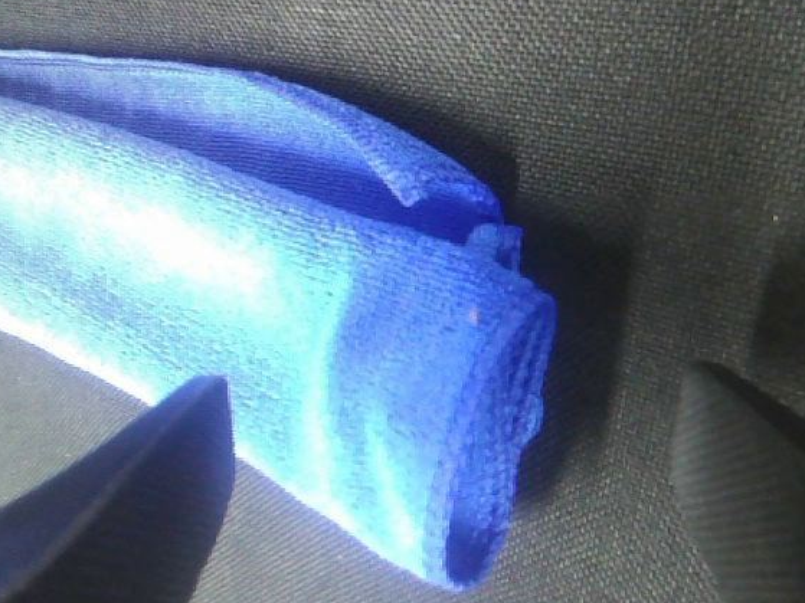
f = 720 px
How far across, left or right, is the towel near 195,220 from the jaws, in mm? Answer in JSON. Count right as positive.
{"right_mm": -54}
How far is the towel near 195,220 in front of your fingers, counting only the gripper's forward direction, in mm? Answer in JSON.
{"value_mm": 47}
